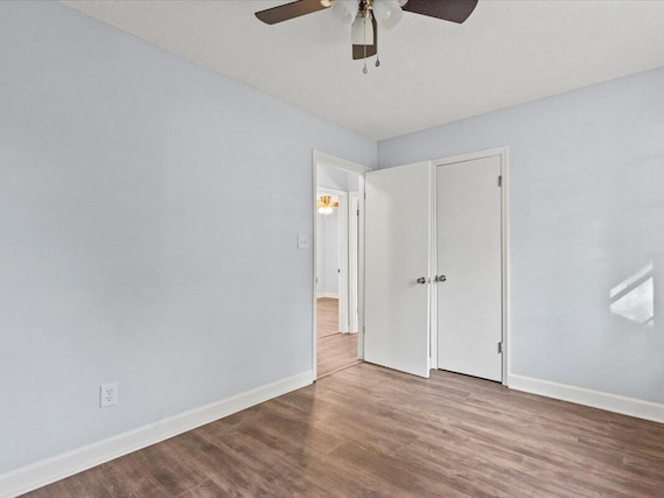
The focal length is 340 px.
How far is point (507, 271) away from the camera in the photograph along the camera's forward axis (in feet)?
10.1

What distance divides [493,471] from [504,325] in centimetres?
151

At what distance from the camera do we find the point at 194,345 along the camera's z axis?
2413 mm

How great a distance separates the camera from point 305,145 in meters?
3.22

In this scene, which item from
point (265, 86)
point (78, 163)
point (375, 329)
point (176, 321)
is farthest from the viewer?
point (375, 329)

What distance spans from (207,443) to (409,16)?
9.30ft

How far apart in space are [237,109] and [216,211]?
84 cm

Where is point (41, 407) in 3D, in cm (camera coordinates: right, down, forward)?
(-150, 82, 181)

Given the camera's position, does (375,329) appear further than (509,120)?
Yes

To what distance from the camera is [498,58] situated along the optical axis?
2320mm

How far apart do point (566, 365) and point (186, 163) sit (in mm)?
3328

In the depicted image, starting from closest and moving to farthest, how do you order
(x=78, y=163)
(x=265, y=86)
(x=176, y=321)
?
(x=78, y=163)
(x=176, y=321)
(x=265, y=86)

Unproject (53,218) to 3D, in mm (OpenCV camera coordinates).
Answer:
(-1474, -160, 1846)

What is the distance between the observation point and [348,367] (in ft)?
11.9

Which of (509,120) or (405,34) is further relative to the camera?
(509,120)

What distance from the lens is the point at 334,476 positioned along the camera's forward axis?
6.07ft

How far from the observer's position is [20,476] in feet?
5.69

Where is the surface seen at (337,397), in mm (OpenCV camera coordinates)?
(51, 1247, 2888)

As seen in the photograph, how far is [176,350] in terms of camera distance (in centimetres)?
233

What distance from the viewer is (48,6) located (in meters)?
1.85

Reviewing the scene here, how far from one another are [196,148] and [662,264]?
3.39 metres

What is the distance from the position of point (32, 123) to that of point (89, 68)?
1.49 feet
